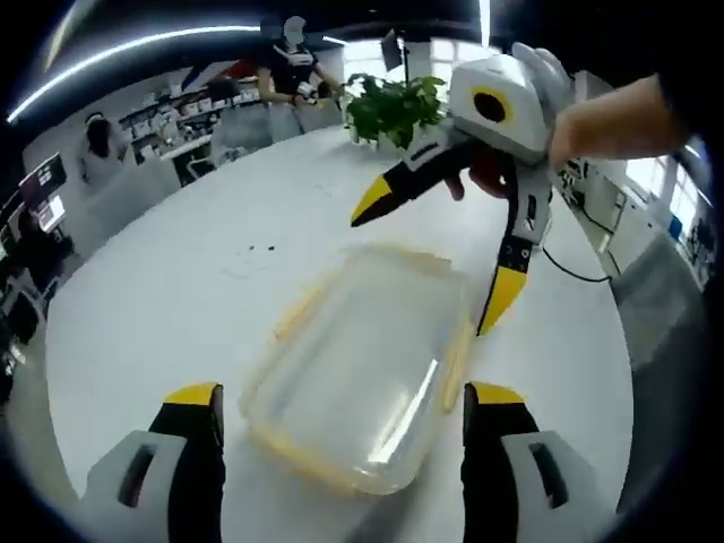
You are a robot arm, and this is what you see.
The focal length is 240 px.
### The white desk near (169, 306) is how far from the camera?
260 millimeters

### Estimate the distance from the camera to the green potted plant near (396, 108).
547 millimeters

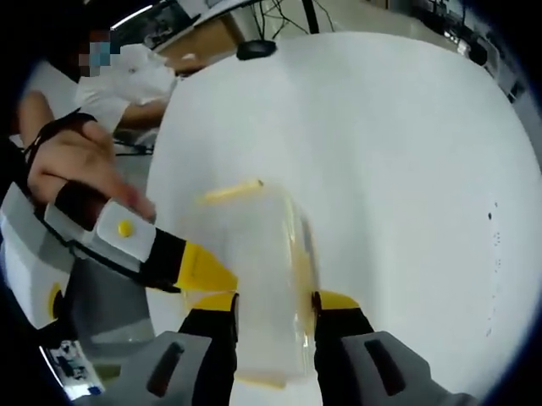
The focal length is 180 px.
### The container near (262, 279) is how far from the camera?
195 millimeters

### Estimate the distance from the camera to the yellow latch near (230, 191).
232 millimeters

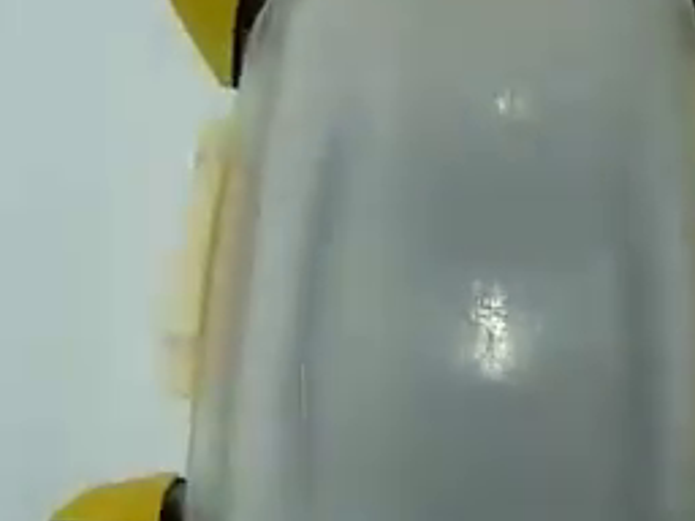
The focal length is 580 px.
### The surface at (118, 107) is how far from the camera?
239 millimeters

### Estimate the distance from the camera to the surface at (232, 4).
123 millimeters

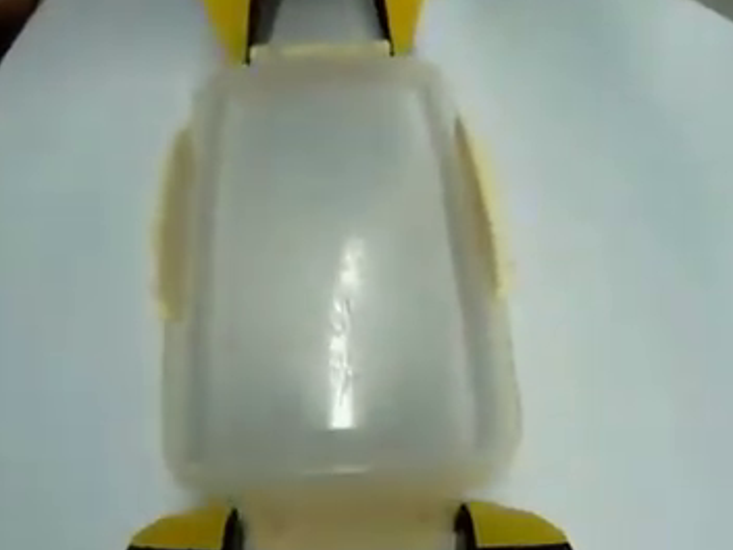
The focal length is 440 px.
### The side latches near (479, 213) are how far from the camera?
167 millimeters

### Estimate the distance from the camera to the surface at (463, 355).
145 millimeters

